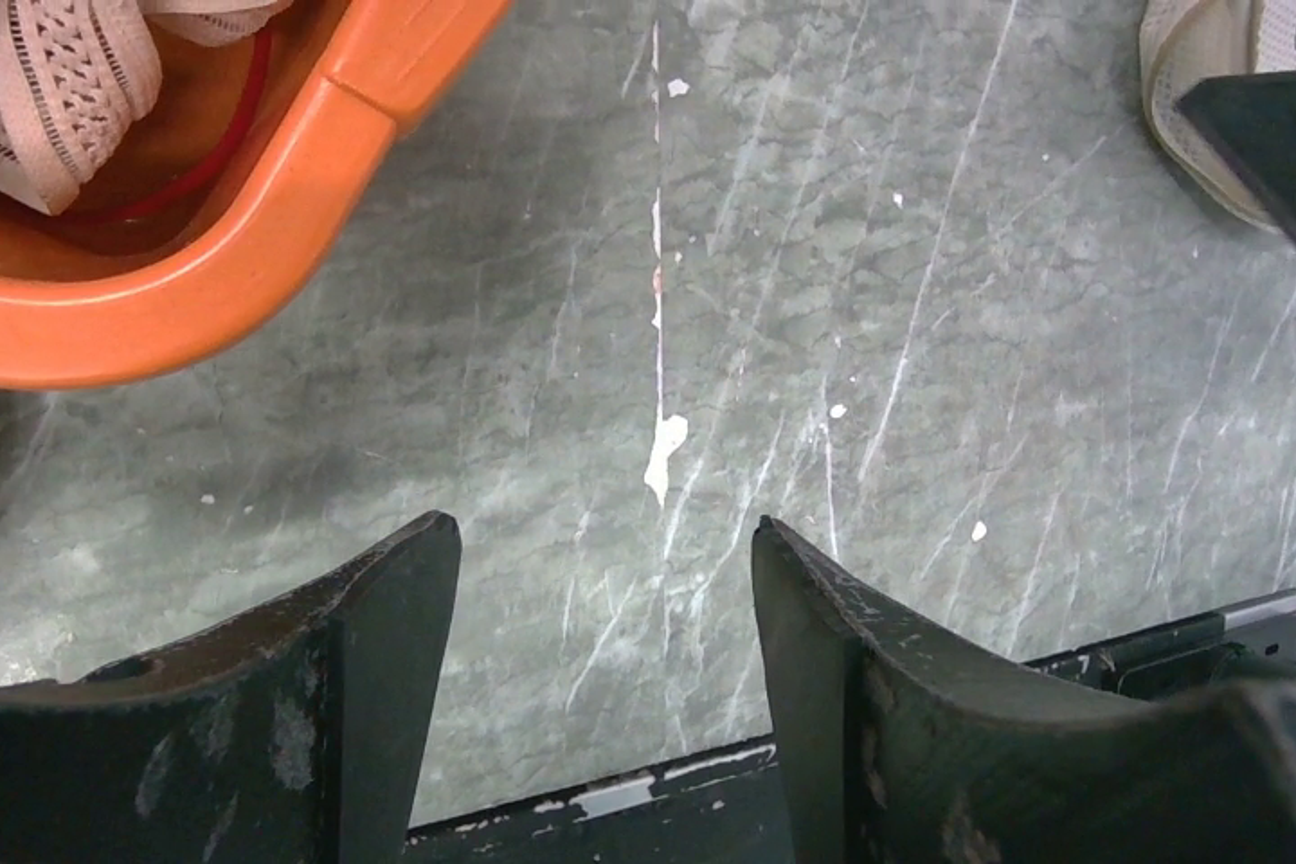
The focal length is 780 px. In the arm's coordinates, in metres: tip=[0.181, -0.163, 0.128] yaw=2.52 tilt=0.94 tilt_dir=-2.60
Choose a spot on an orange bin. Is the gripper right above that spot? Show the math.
Orange bin: at (288, 216)
Spot straight below the gripper: (445, 470)
Offset right in the image ≈ -0.053 m
Offset up in the image ≈ 0.055 m
Image right, in the arm's axes = (cos(yaw), sin(yaw)) = (cos(2.52), sin(2.52)) = (-0.813, 0.582)
Image up, in the arm's axes = (-sin(yaw), cos(yaw)) = (-0.582, -0.813)
Move = offset right × image right + offset up × image up = -0.053 × (-0.813, 0.582) + 0.055 × (-0.582, -0.813) = (0.011, -0.076) m
New position = tip + move = (0.181, -0.163) + (0.011, -0.076) = (0.192, -0.239) m
Distance to move = √(0.011² + (-0.076)²) = 0.077 m
Lined up (within 0.02 m)? 0.077 ≥ 0.02, so no
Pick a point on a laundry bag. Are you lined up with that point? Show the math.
Laundry bag: at (1199, 51)
Spot straight below the gripper: (445, 470)
Offset right in the image ≈ 0.367 m
Offset up in the image ≈ 0.198 m
Image right, in the arm's axes = (cos(yaw), sin(yaw)) = (cos(2.52), sin(2.52)) = (-0.813, 0.582)
Image up, in the arm's axes = (-sin(yaw), cos(yaw)) = (-0.582, -0.813)
Move = offset right × image right + offset up × image up = 0.367 × (-0.813, 0.582) + 0.198 × (-0.582, -0.813) = (-0.414, 0.053) m
New position = tip + move = (0.181, -0.163) + (-0.414, 0.053) = (-0.233, -0.110) m
Distance to move = √((-0.414)² + 0.053²) = 0.417 m
Lined up (within 0.02 m)? 0.417 ≥ 0.02, so no
